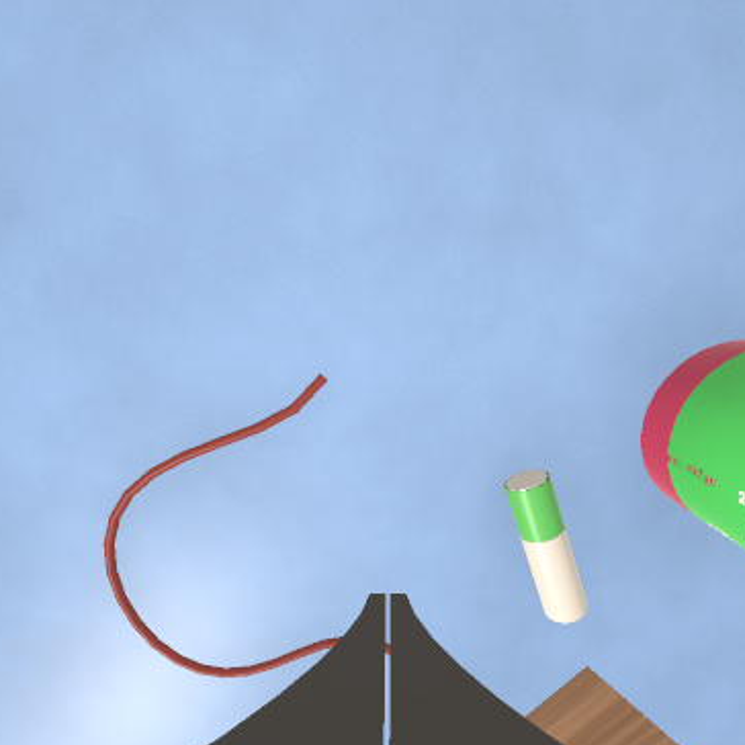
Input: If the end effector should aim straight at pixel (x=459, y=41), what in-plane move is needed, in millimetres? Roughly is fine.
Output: right by 19 millimetres, up by 122 millimetres
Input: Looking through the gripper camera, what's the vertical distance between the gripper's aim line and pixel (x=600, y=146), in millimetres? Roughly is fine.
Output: up by 97 millimetres
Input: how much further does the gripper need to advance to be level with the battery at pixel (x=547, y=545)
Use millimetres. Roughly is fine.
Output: 54 millimetres
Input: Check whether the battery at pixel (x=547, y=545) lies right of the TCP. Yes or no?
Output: yes
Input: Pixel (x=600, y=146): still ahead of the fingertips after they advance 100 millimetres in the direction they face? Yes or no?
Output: no
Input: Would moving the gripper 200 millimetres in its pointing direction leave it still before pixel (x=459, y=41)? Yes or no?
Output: no
